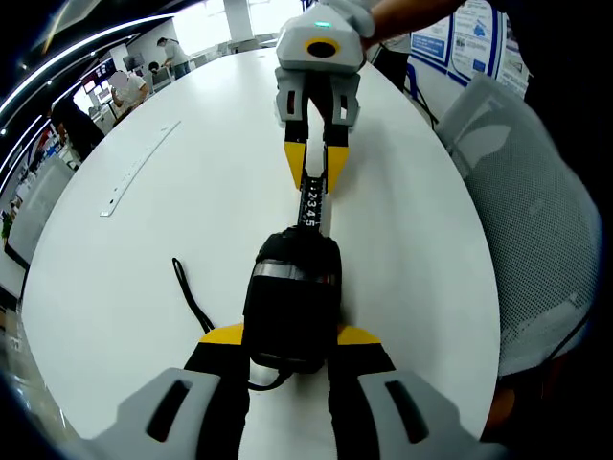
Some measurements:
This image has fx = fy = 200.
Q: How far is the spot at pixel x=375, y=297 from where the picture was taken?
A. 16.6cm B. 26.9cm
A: A
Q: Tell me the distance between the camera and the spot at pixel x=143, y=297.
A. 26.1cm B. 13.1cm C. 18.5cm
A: C
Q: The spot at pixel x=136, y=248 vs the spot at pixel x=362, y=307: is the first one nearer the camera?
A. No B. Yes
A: A
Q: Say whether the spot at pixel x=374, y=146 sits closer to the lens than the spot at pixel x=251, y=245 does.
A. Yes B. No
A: B
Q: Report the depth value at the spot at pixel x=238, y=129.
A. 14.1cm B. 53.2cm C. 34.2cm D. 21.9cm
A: C
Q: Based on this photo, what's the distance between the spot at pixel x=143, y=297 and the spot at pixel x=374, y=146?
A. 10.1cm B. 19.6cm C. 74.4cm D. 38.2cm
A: D
